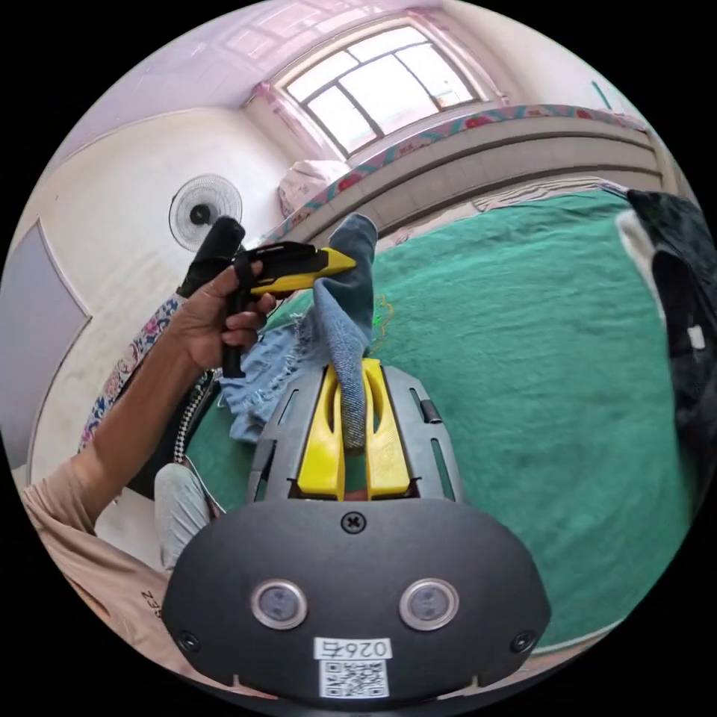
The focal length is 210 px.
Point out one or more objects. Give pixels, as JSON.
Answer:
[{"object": "green bed cover", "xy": [523, 336]}, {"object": "jeans", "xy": [340, 314]}]

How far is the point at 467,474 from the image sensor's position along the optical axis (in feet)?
0.950

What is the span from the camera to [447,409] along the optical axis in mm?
385
